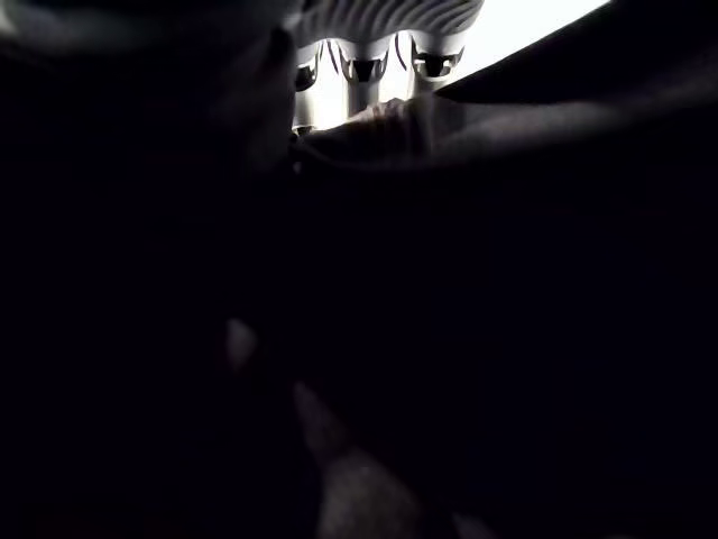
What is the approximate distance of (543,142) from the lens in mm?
72

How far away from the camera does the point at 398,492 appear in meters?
0.060

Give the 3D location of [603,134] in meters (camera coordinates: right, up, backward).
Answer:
(0.051, 0.029, -0.069)

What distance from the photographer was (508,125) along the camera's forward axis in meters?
0.074

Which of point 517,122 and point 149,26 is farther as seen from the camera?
point 517,122

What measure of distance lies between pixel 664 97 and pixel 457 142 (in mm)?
36

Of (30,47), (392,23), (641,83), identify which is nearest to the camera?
(30,47)

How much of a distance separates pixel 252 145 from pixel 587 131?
6.4 cm

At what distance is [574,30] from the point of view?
7.0 centimetres

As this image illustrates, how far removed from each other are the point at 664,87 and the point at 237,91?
0.076 meters

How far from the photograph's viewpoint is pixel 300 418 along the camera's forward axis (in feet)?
0.207

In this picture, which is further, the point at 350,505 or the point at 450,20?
the point at 450,20

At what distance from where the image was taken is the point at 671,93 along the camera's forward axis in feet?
0.208

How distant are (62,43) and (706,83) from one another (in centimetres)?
10.1

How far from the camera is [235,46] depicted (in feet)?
0.171

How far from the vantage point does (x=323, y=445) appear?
0.062 metres

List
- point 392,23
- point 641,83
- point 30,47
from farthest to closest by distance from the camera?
point 392,23 → point 641,83 → point 30,47

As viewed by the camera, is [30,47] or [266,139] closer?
[30,47]

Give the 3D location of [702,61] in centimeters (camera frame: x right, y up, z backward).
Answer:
(6.5, 4.0, -6.1)

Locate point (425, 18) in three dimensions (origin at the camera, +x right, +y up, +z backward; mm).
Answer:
(21, 66, -88)

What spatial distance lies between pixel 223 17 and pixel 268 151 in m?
0.023

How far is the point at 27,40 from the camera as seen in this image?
42 mm
